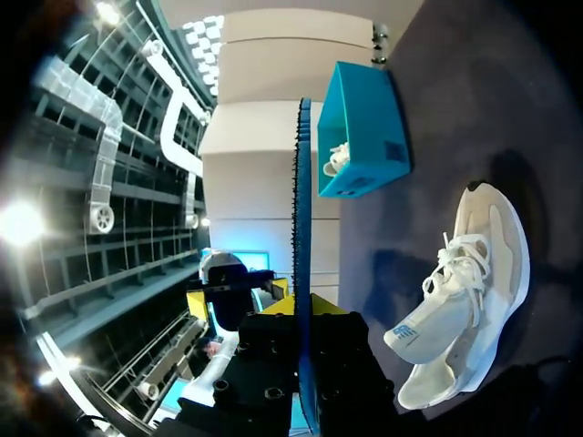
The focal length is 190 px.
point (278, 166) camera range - 1.68 m.
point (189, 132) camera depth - 5.15 m.
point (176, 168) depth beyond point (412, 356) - 5.21 m.
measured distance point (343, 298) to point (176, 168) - 6.78 m.
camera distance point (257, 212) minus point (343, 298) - 1.07 m.
